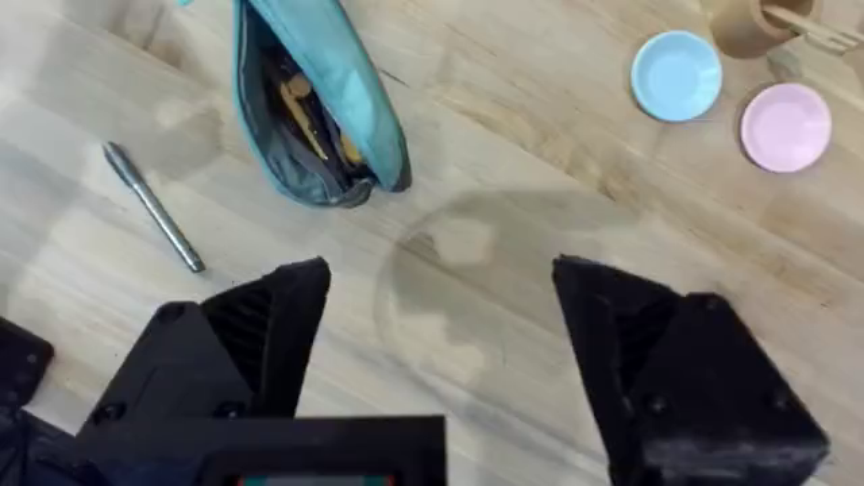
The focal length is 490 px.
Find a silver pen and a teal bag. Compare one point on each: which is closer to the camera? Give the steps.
Silver pen: at (115, 155), depth ≈ 45.0 cm
Teal bag: at (301, 29), depth ≈ 37.2 cm
Compare the depths: 37.2 < 45.0
Closer: teal bag
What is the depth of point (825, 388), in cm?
46.7
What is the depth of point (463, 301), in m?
0.47
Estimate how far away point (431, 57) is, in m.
0.45
